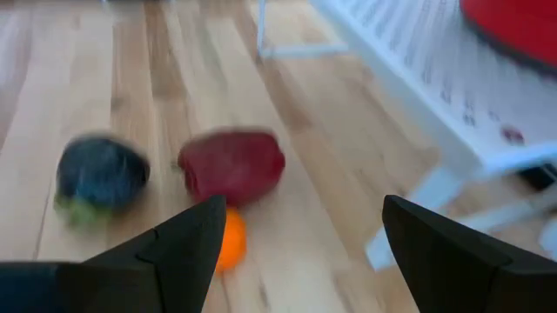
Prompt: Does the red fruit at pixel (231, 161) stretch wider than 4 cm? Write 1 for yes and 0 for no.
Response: 1

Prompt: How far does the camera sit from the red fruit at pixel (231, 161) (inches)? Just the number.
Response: 8.2

